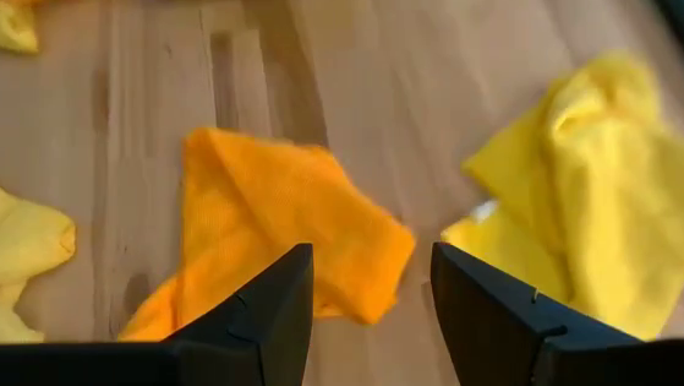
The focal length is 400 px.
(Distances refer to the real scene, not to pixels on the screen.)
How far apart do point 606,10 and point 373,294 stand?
354 millimetres

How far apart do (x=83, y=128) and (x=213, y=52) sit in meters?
0.125

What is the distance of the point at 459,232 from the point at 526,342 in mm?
229

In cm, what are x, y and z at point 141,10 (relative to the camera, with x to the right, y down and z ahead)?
(-18.8, -17.1, 36.7)

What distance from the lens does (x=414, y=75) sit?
0.343 metres

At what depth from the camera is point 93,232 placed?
11.57 inches

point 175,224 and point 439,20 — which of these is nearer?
point 175,224

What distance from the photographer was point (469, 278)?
82 millimetres

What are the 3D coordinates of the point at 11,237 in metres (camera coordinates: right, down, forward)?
(-0.221, 0.029, 0.261)

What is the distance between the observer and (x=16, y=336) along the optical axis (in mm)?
243

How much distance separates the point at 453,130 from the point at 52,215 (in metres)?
0.314

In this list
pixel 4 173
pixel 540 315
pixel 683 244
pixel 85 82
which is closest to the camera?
pixel 540 315

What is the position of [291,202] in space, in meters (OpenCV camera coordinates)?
(-0.033, 0.007, 0.265)

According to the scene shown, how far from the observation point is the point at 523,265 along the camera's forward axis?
0.283 metres

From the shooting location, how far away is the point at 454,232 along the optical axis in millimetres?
282

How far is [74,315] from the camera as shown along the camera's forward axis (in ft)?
0.896

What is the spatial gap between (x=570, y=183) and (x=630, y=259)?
6.4cm

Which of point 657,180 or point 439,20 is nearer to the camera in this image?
point 657,180

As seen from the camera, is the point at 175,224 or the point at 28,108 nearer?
the point at 175,224

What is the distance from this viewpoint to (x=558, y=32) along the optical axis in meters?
0.360

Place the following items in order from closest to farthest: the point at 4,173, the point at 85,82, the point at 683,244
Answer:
1. the point at 683,244
2. the point at 4,173
3. the point at 85,82

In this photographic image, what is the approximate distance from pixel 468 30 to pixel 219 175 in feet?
0.838

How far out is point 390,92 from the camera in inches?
13.29
